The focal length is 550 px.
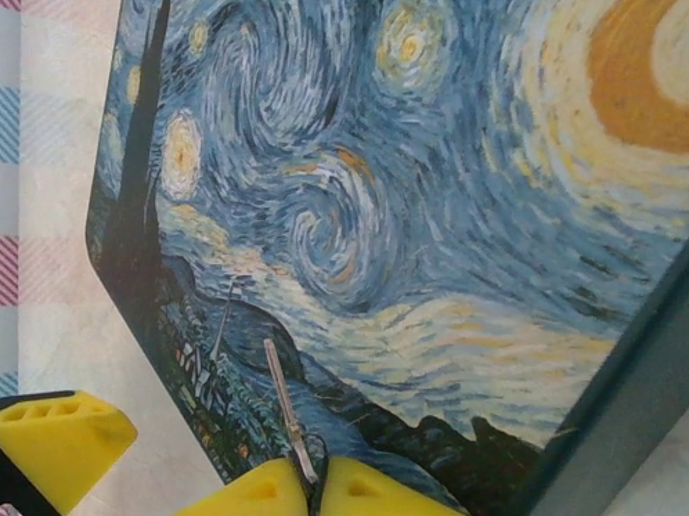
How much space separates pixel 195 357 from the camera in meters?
0.134

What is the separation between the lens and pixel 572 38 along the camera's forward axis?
0.067 meters

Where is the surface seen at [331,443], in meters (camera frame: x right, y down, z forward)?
(-0.002, 0.034, 0.097)

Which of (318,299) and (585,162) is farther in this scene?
(318,299)

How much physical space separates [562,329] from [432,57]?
0.140 feet

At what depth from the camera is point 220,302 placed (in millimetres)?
125

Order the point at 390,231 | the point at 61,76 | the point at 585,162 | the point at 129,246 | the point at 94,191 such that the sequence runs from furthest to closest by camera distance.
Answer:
the point at 61,76, the point at 94,191, the point at 129,246, the point at 390,231, the point at 585,162

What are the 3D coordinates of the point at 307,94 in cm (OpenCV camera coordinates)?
(-0.7, -3.0, 10.2)

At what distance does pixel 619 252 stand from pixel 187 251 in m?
0.102

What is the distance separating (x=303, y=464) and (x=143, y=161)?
108 millimetres

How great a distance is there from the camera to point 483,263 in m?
0.075

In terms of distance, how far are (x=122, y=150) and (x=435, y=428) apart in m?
0.136

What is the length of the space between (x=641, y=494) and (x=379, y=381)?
3.34 inches

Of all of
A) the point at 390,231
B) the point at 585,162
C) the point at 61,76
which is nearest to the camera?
the point at 585,162

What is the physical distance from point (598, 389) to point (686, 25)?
0.130 feet

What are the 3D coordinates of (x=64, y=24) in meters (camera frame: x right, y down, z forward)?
(-0.238, -0.199, 0.453)

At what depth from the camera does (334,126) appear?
97mm

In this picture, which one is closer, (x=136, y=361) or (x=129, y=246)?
(x=129, y=246)

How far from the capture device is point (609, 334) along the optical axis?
0.063 meters

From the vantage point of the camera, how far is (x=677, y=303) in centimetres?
6.1

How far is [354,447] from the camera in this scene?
0.093m

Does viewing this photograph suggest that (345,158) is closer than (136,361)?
Yes

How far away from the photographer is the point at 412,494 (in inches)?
3.02
